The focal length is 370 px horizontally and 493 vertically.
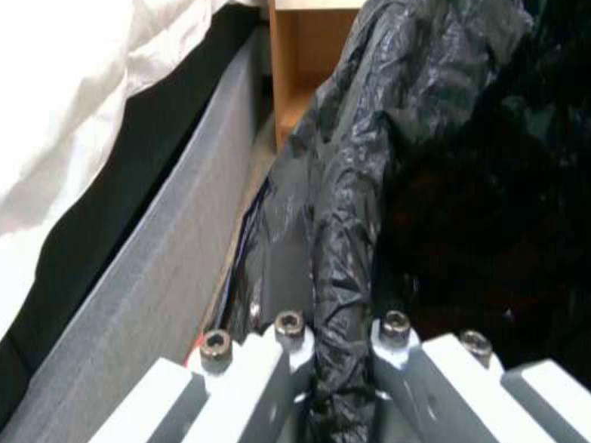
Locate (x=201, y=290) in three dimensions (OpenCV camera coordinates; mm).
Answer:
(-158, 87, 618)

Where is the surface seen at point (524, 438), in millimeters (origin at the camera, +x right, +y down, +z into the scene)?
(40, 28, 64)

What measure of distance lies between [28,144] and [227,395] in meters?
0.222

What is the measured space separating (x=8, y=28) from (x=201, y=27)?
33.9cm

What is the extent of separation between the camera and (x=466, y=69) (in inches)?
5.56

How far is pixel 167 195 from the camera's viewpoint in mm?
550

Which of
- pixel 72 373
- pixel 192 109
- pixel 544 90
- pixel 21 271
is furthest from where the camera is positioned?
pixel 192 109

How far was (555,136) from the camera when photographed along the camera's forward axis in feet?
0.616

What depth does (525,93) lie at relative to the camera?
0.173m

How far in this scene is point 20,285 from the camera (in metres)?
0.230

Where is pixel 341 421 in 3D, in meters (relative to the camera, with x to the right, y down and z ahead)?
(0.012, 0.039, 0.095)

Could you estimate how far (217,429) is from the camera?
6.8cm

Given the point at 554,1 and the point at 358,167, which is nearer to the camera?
the point at 358,167

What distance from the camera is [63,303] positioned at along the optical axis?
37.2 centimetres

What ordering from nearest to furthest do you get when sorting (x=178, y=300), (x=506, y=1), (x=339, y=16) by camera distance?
(x=506, y=1), (x=178, y=300), (x=339, y=16)

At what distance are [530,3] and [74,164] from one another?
0.301 m

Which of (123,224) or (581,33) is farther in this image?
(123,224)

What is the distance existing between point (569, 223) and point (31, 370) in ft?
1.428

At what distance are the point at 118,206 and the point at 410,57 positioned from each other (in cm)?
41.7

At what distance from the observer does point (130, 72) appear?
370mm

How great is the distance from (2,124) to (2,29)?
0.041 metres

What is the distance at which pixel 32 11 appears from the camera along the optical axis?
22.5 cm

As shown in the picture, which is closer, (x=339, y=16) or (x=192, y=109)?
(x=192, y=109)
